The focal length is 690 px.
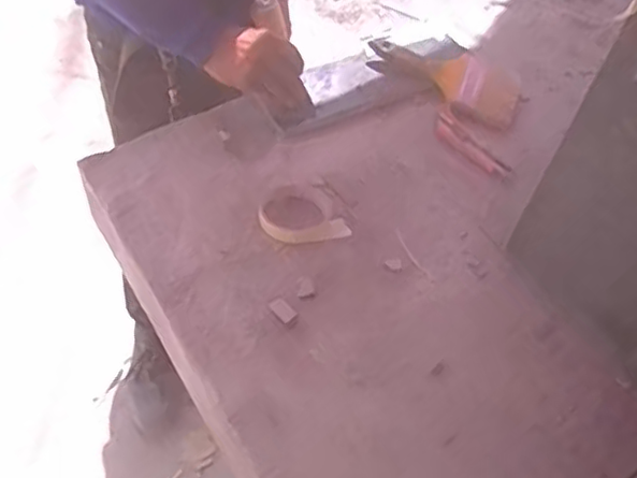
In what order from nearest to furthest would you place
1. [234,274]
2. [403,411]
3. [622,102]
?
[622,102] < [403,411] < [234,274]

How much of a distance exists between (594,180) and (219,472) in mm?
1022

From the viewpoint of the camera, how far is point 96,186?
890mm

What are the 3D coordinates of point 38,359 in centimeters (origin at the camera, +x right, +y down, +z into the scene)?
(-60.8, 26.0, 149.1)

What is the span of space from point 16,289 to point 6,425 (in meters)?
0.290

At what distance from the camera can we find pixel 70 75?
2.004 metres

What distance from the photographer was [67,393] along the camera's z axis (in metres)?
1.491

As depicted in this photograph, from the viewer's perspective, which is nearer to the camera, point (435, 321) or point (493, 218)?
point (435, 321)

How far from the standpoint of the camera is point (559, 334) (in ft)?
2.704

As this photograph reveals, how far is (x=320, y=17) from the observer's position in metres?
2.312

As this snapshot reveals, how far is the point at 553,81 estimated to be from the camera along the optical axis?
3.461ft

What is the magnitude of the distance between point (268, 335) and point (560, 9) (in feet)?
2.628

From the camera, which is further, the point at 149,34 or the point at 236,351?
the point at 149,34

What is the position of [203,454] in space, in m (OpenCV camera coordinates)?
(-0.238, 0.446, 1.439)

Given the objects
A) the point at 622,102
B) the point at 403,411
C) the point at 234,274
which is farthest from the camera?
the point at 234,274

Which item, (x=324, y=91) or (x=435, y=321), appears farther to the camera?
(x=324, y=91)

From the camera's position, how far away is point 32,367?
58.62 inches

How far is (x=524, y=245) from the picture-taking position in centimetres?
81.0

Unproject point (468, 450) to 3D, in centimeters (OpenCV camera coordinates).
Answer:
(16.0, 22.5, 74.5)

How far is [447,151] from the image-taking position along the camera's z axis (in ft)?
3.177

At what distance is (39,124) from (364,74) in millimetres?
1246

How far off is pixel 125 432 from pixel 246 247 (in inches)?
30.76

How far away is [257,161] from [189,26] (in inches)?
9.47
